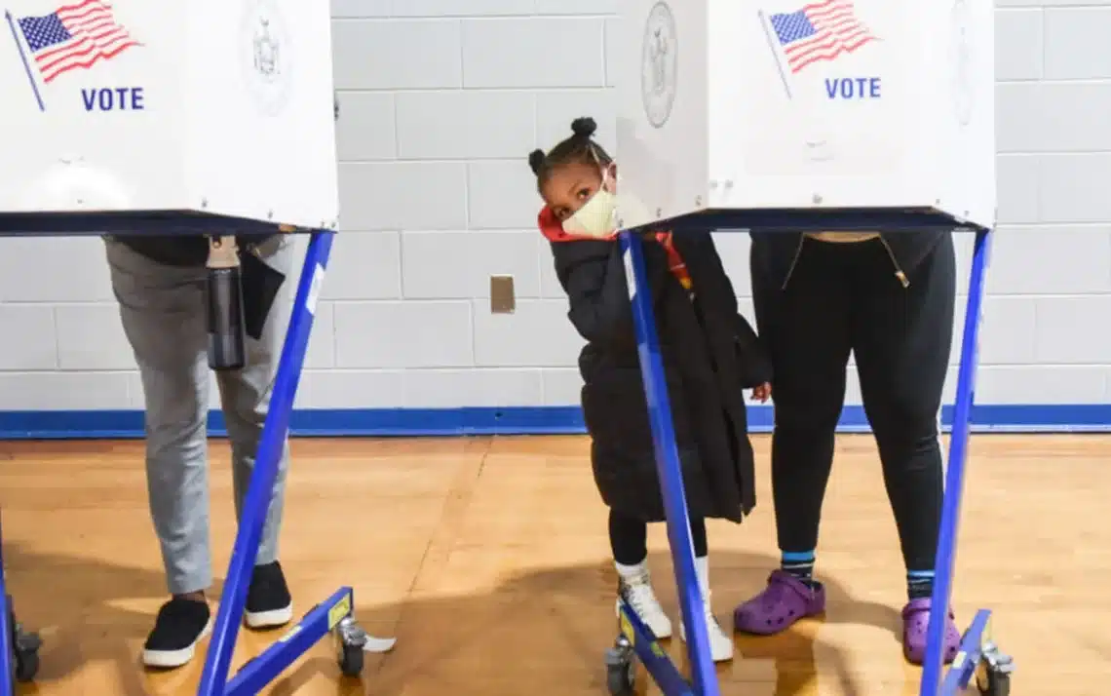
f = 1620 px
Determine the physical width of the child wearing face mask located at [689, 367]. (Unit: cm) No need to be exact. ~37 cm
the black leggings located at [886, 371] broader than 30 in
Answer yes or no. No
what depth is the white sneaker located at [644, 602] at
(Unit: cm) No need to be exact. ~358 cm
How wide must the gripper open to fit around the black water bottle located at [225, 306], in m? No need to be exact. ~0.07 m
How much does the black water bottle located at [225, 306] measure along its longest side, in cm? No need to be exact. ~26 cm
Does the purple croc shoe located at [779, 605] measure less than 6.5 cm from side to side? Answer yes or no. No
